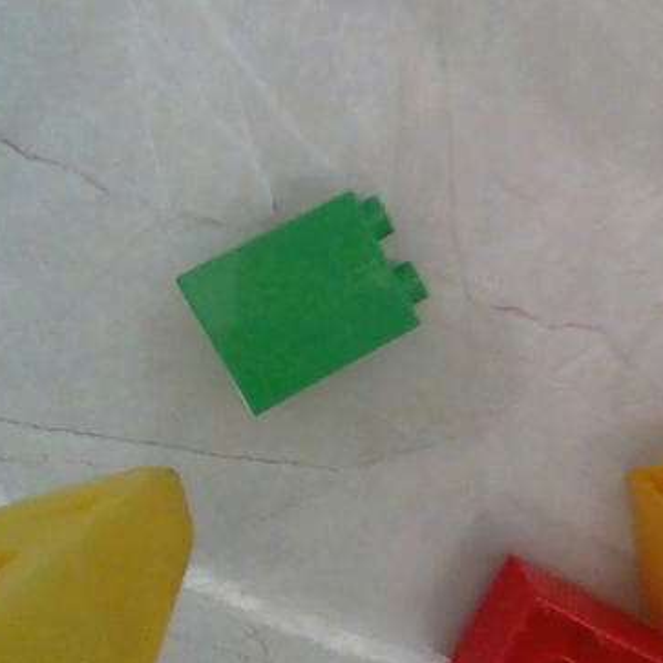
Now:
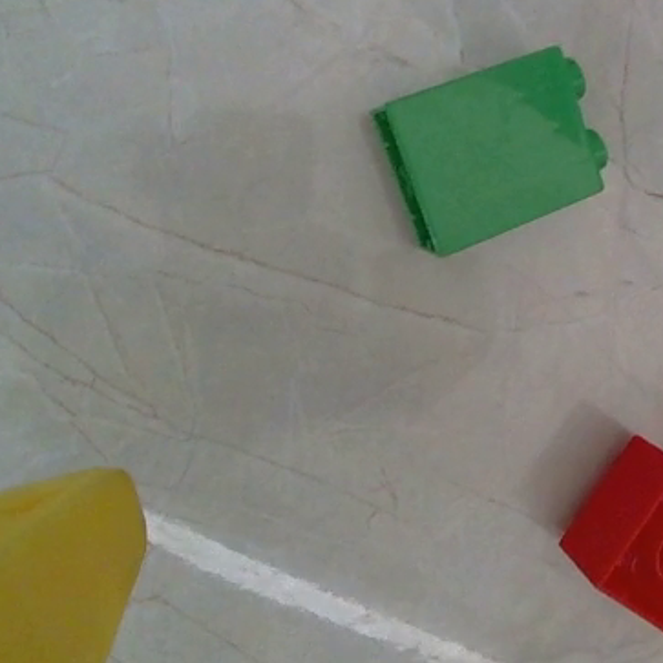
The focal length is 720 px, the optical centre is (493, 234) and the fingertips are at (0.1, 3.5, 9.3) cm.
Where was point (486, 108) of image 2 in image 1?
[286, 264]
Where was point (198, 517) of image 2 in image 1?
out of view
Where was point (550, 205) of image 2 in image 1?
[369, 345]
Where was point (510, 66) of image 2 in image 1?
[304, 220]
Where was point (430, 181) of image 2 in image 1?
[235, 343]
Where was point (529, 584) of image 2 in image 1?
out of view
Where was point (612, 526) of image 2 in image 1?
[484, 658]
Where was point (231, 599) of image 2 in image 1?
out of view
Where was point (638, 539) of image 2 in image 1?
out of view
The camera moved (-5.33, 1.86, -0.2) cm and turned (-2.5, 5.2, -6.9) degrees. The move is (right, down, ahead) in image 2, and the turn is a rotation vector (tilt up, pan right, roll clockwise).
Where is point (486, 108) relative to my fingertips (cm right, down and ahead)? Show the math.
Match in image 1: (286, 264)
Lens distortion: small
Corrected for the turn = (286, 264) rotated by (2.5, -5.2, 6.9) degrees = (213, 203)
Parallax in x = 213 - 486 = -273 px
Pixels from centre = 213 - 493 = -280 px
Depth = (focal length * move right - pixels from centre * move ahead) / parallax = (720 * (-5.33) - (-280) * (-0.2)) / (-273) = (-3837.6 - 56) / (-273) = -3893.6 / (-273) = 14.3 cm
Right of the camera = (x - centre x) * depth / focal length = (486 - 493) * 14.3 / 720 = -0.1 cm
Down from the camera = (y - centre y) * depth / focal length = (108 - 234) * 14.3 / 720 = -2.5 cm
Offset = (right, down, depth) - fingertips = (-0.1, -2.5, 14.3) - (0.1, 3.5, 9.3) = (-0.2, -6.0, 5.0) cm
Between the fingers? no
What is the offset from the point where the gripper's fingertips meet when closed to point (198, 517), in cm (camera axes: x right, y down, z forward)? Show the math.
Match in image 1: out of view, so can't triangulate
Estimated depth ≈ 14.2 cm
Right of the camera = (x - centre x) * depth / focal length = (198 - 493) * 14.2 / 720 = -5.8 cm
Down from the camera = (y - centre y) * depth / focal length = (517 - 234) * 14.2 / 720 = 5.6 cm
Offset = (right, down, depth) - fingertips = (-5.8, 5.6, 14.2) - (0.1, 3.5, 9.3) = (-5.9, 2.1, 4.9) cm
Between the fingers? no
